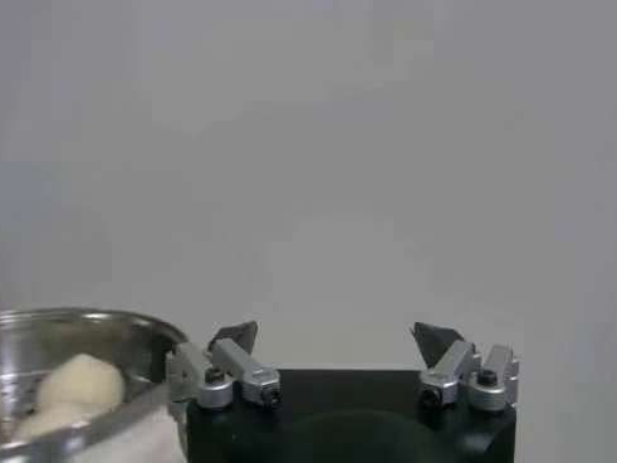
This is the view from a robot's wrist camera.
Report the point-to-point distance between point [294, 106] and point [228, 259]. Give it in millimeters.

248 millimeters

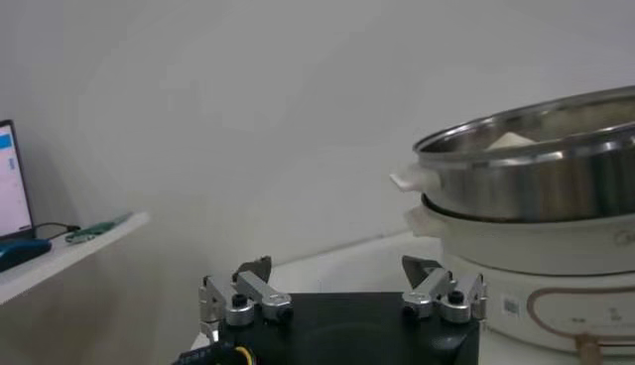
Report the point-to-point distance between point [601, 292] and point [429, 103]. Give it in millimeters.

477 millimeters

